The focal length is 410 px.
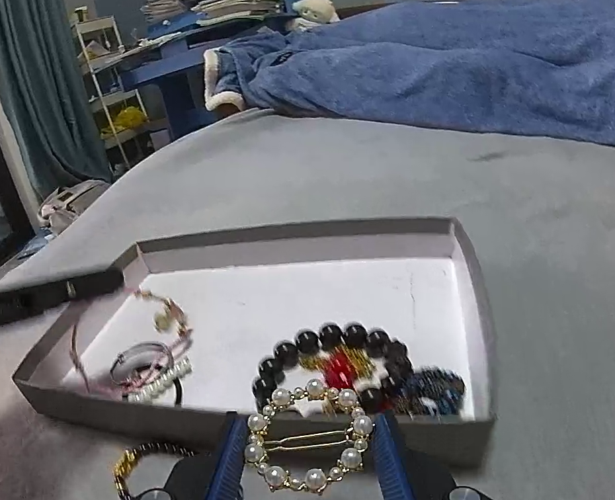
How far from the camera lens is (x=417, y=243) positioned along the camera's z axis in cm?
31.5

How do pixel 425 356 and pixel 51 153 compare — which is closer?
pixel 425 356

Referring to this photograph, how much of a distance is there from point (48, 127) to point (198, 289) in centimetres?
192.9

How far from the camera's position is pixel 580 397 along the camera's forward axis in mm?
177

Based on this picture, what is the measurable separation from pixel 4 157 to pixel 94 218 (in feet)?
5.604

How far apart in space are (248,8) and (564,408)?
4.530 feet

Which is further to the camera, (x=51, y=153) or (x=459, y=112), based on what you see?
(x=51, y=153)

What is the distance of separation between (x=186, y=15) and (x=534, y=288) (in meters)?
1.906

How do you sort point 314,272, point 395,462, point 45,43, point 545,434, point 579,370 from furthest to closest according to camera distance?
point 45,43 > point 314,272 > point 579,370 > point 545,434 > point 395,462

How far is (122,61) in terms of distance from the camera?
152.2cm

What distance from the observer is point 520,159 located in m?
0.549

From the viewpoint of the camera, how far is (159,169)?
71.4 cm

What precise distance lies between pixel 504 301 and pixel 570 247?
4.75 inches

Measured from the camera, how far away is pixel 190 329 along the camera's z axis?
292mm

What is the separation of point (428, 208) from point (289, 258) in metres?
0.172

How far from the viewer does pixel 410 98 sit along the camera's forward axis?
0.879m

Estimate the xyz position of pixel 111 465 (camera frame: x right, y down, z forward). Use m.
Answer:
(-0.113, 0.117, 0.187)

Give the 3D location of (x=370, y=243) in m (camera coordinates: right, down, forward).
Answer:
(0.050, -0.006, 0.324)

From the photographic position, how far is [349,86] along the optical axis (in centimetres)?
94.9

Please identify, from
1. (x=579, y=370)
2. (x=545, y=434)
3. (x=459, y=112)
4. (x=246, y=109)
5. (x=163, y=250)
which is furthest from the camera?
(x=246, y=109)

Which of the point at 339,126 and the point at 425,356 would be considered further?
the point at 339,126

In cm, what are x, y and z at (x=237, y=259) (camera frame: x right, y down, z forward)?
(-6.1, 0.8, 35.7)

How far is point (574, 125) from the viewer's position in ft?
2.279
